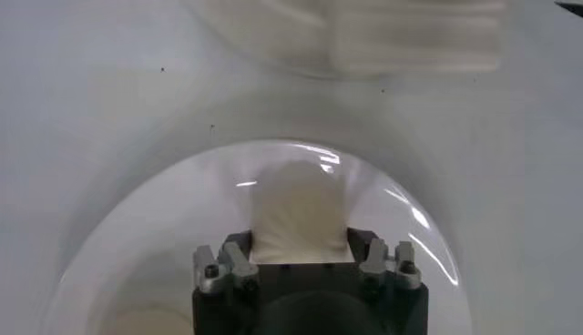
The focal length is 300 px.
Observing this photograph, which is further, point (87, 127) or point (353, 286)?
point (87, 127)

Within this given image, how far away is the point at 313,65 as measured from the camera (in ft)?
0.868

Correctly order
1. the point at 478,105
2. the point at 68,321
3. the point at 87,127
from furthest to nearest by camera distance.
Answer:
1. the point at 478,105
2. the point at 87,127
3. the point at 68,321

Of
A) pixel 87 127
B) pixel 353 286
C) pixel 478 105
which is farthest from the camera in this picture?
pixel 478 105

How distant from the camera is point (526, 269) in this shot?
0.943ft

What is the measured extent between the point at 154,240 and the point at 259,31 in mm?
191

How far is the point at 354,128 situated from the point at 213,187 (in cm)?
13.2

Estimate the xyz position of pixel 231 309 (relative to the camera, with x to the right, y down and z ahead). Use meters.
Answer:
(-0.028, 0.062, 0.137)

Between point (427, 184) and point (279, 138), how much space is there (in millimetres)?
143

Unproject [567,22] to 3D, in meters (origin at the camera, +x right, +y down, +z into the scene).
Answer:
(0.284, -0.157, 0.310)

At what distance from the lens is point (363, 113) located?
0.886 ft

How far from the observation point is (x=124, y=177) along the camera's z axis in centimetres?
23.5

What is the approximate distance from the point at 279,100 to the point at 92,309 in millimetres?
211

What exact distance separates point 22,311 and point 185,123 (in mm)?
182

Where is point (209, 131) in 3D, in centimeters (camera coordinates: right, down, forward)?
(-6.9, -3.4, 24.8)

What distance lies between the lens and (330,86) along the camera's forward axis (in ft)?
0.874

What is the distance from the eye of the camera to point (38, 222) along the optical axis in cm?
22.3

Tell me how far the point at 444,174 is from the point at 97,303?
304 millimetres

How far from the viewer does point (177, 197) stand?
0.223 m

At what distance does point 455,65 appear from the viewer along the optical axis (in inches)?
11.19

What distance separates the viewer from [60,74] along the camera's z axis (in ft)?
0.758

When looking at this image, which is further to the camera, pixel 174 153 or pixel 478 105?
pixel 478 105

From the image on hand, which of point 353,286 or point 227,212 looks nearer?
point 353,286
